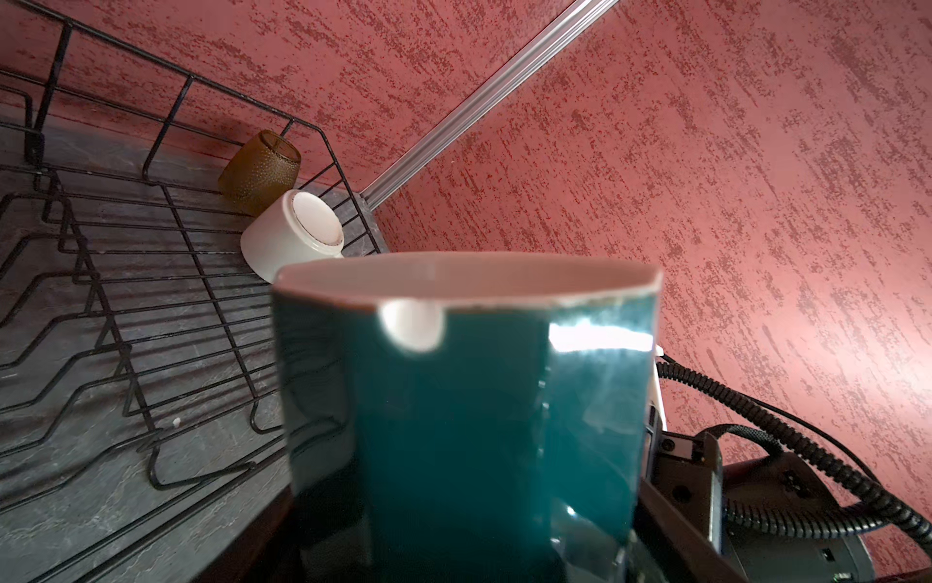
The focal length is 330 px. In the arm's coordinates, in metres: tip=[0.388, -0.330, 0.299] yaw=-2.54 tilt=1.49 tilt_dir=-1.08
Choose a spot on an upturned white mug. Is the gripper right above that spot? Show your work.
Upturned white mug: at (292, 236)
Going straight down, the gripper lands: below the picture
Offset right in the picture ≈ -0.061 m
Offset up in the picture ≈ 0.273 m
Picture right, in the arm's axes = (cos(yaw), sin(yaw)) = (cos(-2.54), sin(-2.54)) = (-0.824, -0.566)
Picture up, in the arm's axes = (-sin(yaw), cos(yaw)) = (0.566, -0.824)
Move = offset right × picture right + offset up × picture up = -0.061 × (-0.824, -0.566) + 0.273 × (0.566, -0.824) = (0.205, -0.190) m
New position = tip + move = (0.388, -0.330) + (0.205, -0.190) = (0.593, -0.520) m
Distance to move = √(0.205² + (-0.190)²) = 0.280 m
Lined up (within 0.02 m)? 0.280 ≥ 0.02, so no
